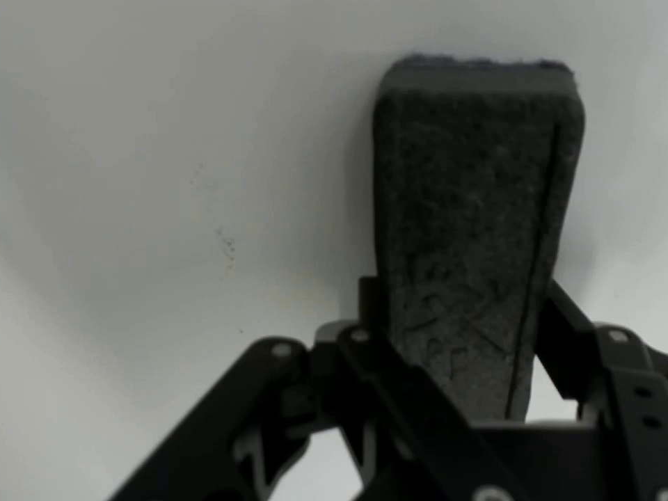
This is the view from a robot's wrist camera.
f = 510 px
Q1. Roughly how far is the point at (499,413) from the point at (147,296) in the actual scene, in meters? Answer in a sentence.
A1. From the point at (499,413) to the point at (147,296) it is 0.144 meters.

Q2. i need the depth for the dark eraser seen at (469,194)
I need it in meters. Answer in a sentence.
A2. The estimated depth of the dark eraser seen at (469,194) from the camera is 0.127 meters.

